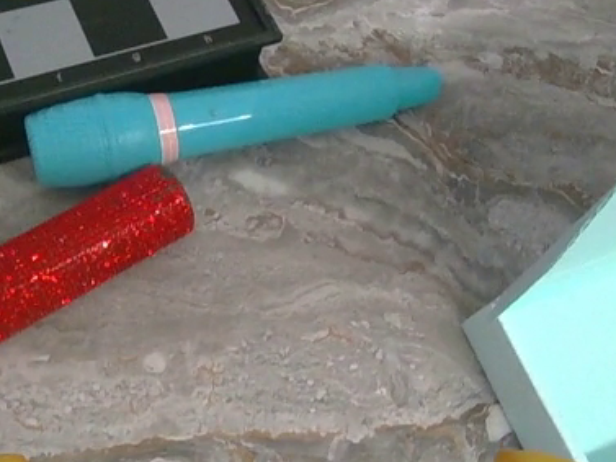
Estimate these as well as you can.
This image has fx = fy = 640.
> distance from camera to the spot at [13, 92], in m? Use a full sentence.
The estimated depth of the spot at [13, 92] from the camera is 0.296 m.
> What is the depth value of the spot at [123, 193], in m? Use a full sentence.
Measured from the camera, the spot at [123, 193] is 0.293 m away.
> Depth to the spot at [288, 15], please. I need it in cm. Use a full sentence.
The estimated depth of the spot at [288, 15] from the camera is 40.9 cm.
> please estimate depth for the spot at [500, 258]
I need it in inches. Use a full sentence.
Relative to the camera, the spot at [500, 258] sits at a depth of 14.8 in.
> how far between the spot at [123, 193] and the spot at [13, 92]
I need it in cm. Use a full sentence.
The distance of the spot at [123, 193] from the spot at [13, 92] is about 7.3 cm.
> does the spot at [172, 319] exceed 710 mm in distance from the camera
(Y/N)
N
